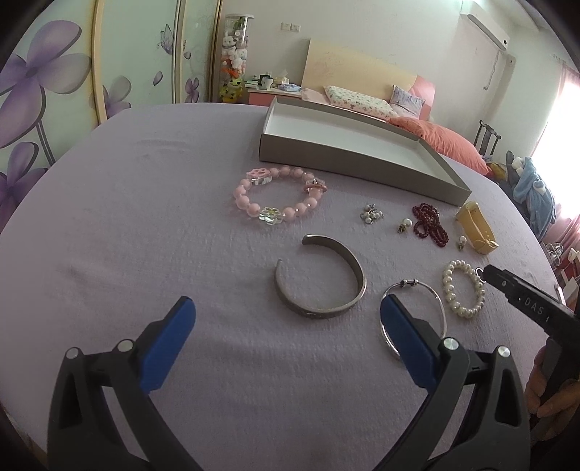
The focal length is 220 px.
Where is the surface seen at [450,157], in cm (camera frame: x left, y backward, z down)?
(-102.3, -107.2, -49.9)

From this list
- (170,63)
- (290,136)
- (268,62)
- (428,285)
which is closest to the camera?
(428,285)

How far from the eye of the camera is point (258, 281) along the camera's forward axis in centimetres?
14.9

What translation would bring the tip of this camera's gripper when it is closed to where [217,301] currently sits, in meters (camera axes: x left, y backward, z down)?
(0.046, -0.003, 0.007)

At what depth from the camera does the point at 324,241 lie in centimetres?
17.8

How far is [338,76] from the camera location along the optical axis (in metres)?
1.714

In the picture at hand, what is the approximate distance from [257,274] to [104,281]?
4.69 inches

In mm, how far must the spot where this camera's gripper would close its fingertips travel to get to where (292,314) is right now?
17

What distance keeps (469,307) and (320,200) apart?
0.636 feet

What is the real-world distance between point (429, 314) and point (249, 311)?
144 millimetres

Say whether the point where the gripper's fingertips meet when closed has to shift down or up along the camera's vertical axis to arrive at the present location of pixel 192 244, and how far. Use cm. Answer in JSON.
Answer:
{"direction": "up", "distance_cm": 2.9}

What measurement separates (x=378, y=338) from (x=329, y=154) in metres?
0.195

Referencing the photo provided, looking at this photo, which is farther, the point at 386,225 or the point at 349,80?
the point at 349,80

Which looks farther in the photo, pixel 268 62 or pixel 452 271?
pixel 268 62

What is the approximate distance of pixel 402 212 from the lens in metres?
0.235

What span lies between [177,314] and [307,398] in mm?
85

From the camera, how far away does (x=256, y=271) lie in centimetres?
15.3

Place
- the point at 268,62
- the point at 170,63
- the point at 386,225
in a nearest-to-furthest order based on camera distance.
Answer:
the point at 386,225 < the point at 170,63 < the point at 268,62

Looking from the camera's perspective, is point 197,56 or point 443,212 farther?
point 197,56

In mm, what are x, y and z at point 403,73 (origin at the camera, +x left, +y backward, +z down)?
(-1205, -1635, -1712)

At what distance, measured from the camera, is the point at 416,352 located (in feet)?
0.224

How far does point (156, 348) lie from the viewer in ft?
0.209

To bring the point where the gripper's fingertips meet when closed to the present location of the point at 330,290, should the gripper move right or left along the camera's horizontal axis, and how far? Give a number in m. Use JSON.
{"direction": "right", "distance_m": 0.030}

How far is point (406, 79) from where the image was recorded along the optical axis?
1.685 m

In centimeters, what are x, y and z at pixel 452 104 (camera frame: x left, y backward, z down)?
(-205.0, -184.2, -165.4)

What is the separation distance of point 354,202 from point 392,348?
0.151 meters

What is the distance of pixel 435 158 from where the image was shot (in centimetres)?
35.3
